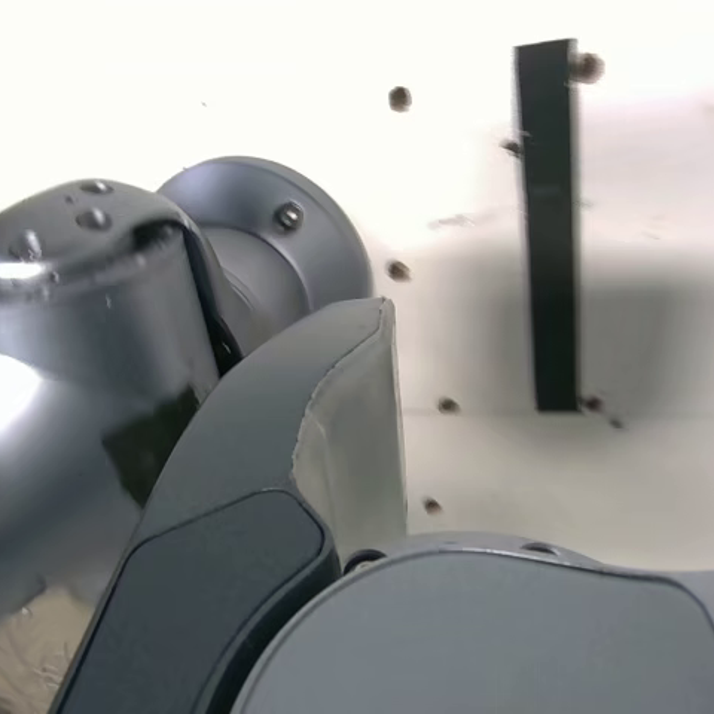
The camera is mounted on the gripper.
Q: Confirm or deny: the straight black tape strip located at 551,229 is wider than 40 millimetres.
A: no
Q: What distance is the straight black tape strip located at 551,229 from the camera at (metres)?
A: Somewhere near 0.220 metres.
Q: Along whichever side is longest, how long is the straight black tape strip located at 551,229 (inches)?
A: It's about 5.8 inches long.
